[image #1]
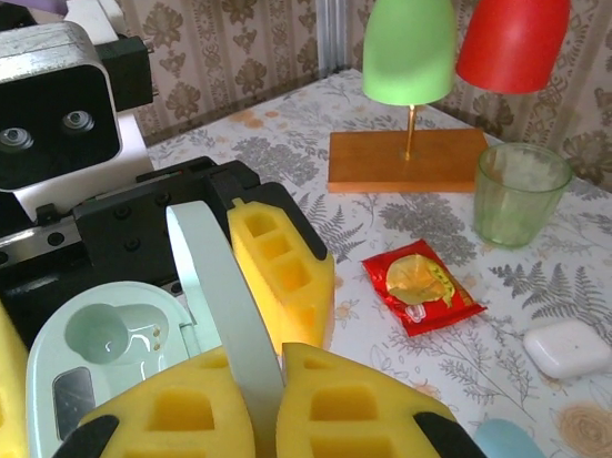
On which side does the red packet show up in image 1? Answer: right
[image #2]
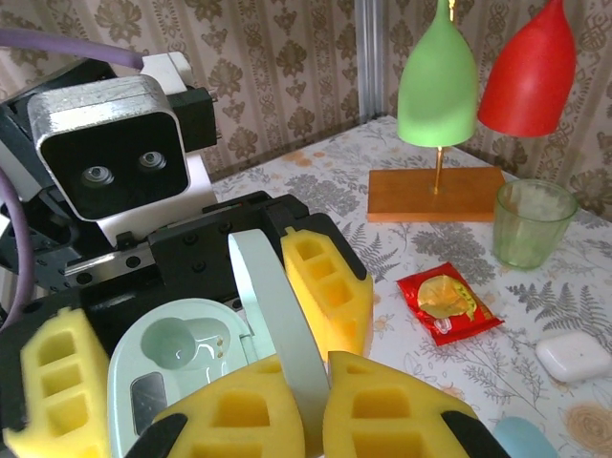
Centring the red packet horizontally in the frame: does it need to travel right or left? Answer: left
